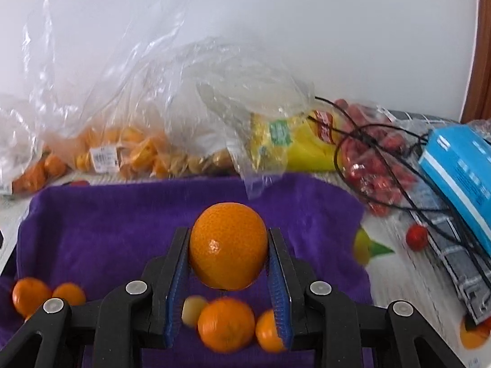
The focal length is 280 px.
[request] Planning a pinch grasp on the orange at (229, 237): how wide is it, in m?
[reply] About 0.030 m
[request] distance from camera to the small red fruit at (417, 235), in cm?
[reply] About 22.6 cm
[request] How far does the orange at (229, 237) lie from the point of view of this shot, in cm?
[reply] About 10.2 cm
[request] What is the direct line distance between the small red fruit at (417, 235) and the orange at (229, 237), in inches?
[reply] About 9.1 in
